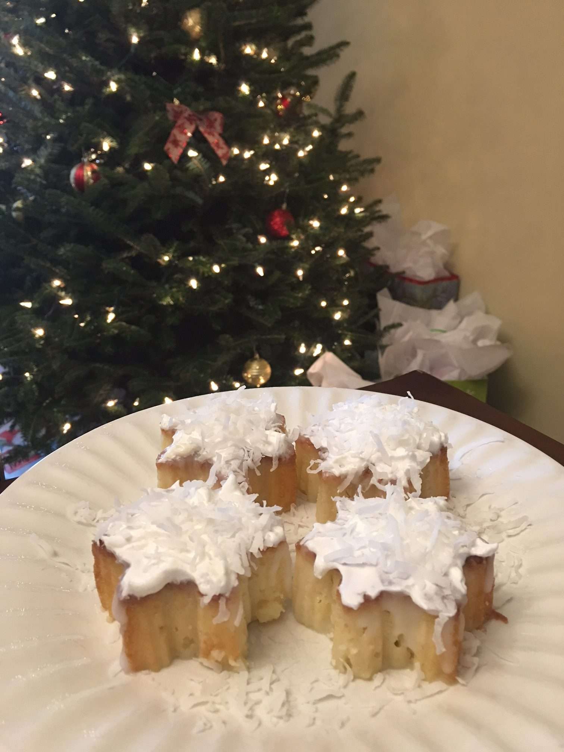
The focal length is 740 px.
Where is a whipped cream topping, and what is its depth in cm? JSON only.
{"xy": [398, 552], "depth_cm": 26.1}
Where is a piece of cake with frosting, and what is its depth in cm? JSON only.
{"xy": [394, 584], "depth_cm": 25.7}
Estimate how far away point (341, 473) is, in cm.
31.3
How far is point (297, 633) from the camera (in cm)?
27.6
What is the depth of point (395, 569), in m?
0.258
